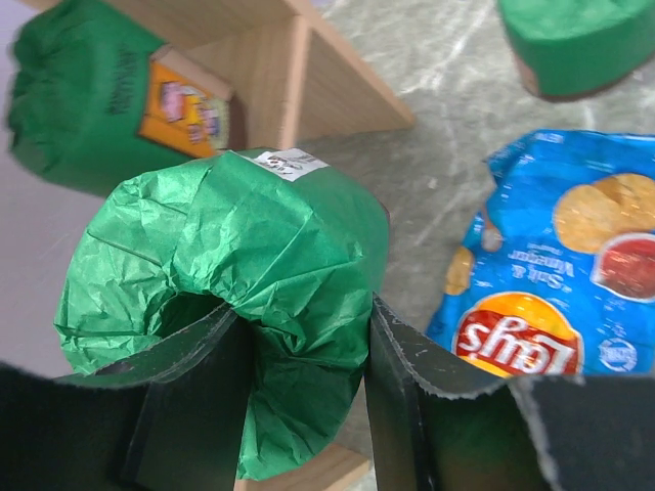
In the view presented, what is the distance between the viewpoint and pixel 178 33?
1.058ft

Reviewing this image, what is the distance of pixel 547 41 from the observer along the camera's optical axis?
0.290 meters

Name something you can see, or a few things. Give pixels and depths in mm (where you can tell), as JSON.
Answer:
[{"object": "green roll", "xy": [235, 256], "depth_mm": 108}, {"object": "shelf", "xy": [307, 82]}]

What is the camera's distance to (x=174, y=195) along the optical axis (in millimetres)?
120

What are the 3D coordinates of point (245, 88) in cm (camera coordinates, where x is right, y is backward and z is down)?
(-6.1, -30.0, -12.0)

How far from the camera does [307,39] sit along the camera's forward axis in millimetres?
290

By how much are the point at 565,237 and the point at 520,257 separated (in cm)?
3.9

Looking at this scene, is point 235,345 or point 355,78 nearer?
point 235,345

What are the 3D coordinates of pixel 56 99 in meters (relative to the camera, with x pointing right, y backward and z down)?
(-0.140, -0.205, -0.077)

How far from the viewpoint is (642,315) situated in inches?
12.00

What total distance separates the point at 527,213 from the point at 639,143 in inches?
3.71

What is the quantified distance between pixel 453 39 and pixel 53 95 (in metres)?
0.401

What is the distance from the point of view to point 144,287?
0.125 m

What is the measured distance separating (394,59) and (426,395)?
500mm

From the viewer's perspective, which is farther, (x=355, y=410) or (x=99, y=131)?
(x=355, y=410)

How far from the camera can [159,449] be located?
0.062 meters

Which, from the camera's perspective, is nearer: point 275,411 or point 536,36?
point 275,411

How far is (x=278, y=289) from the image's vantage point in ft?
0.354
